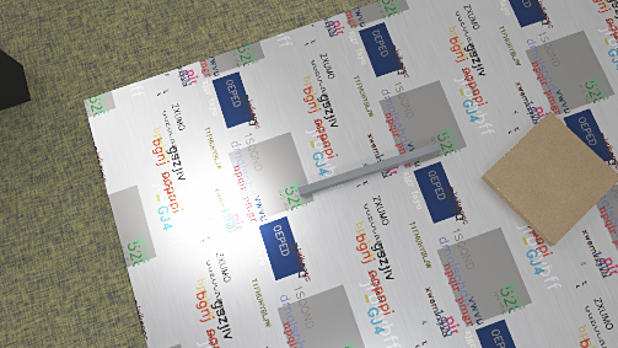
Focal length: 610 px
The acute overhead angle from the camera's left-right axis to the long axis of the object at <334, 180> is 17°.
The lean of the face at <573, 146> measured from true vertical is 90°.
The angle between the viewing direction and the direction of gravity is 14°.
